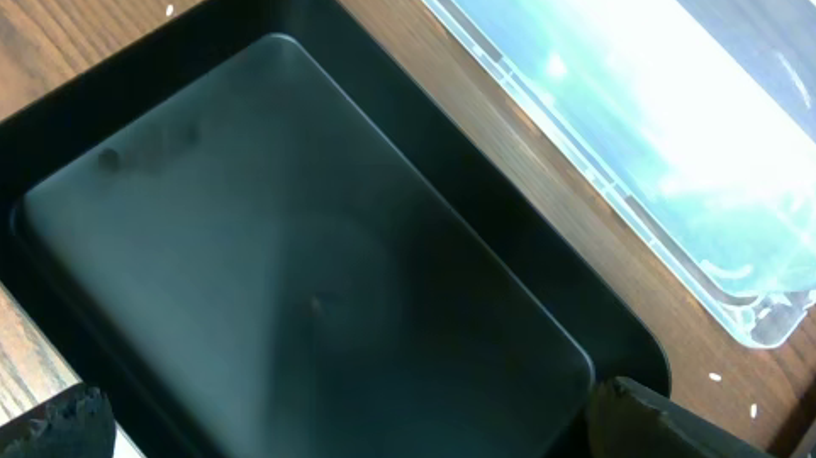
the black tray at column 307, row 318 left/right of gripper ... Left
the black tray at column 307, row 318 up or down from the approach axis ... Down
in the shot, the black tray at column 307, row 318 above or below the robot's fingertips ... Above
